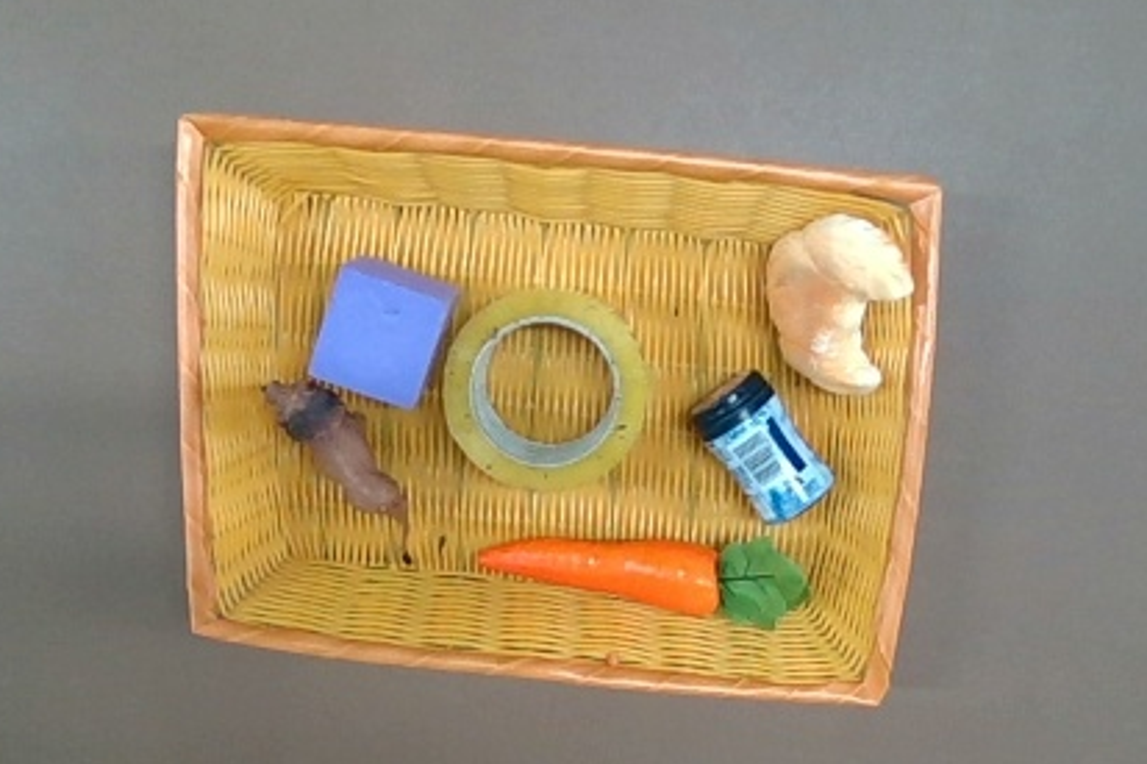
Suppose something hits the orange carrot on the side opposite the purple cube @ (387, 320). Does the orange carrot move left or right in the image? Answer: Left.
For a person standing opposite the camera and facing it, which side of the orange carrot is the purple cube @ (387, 320) on from their point of view, left or right? Answer: Right.
On a crowded shelf, which would be harder to squeeze into a gap, the brown basket @ (665, 237) or the purple cube @ (387, 320)? Answer: The brown basket.
If only a small saucer is free to put one down on, which would fit on it more easily, the brown basket @ (665, 237) or the purple cube @ (387, 320)? Answer: The purple cube.
Scanning the photo from top to bottom, do you reach the orange carrot after the purple cube @ (387, 320)? Answer: Yes.
In pixel coordinates where y counts downward from the top row, which of the purple cube @ (387, 320) or the tape has the larger y value? Answer: The tape.
